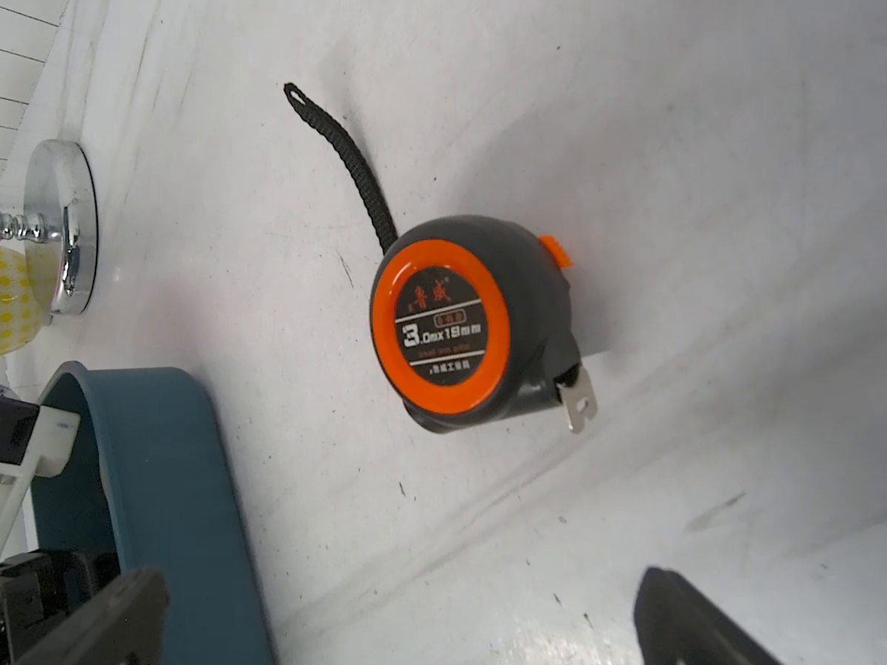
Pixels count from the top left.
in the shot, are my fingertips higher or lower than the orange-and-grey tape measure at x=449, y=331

lower

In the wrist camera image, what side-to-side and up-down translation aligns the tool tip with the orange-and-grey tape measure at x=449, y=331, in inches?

right 0.5, up 1.0

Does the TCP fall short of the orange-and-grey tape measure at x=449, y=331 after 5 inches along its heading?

no

